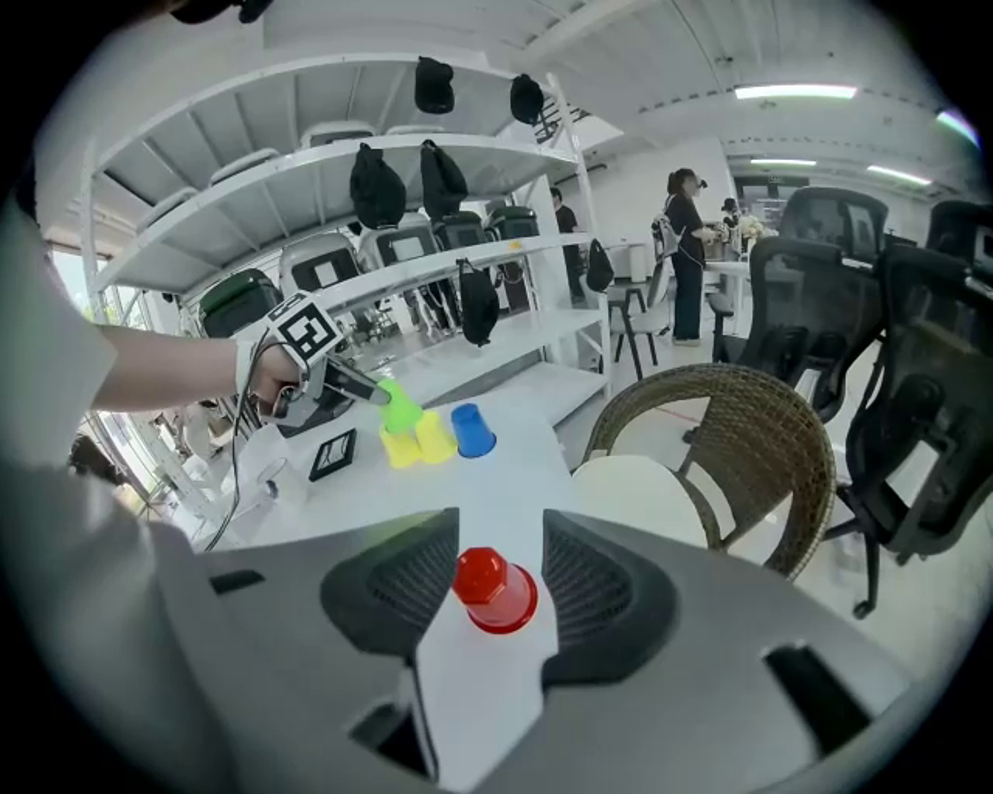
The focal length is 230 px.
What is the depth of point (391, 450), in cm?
40.6
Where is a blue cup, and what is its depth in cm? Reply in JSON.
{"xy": [474, 436], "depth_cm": 38.2}
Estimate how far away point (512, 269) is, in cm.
152.4
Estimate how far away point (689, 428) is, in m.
1.096
